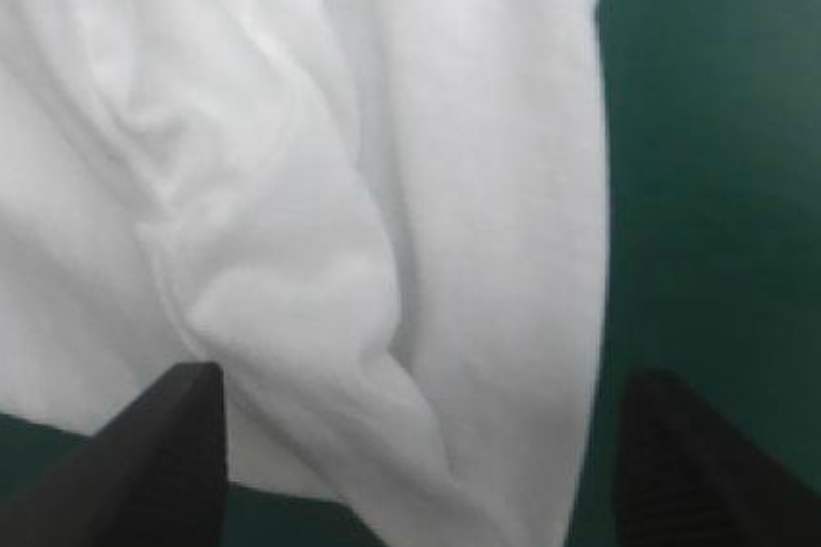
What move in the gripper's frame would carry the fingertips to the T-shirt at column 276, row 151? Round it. 2 centimeters to the left / 3 centimeters up / 2 centimeters forward
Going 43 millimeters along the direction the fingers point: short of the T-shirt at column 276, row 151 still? no
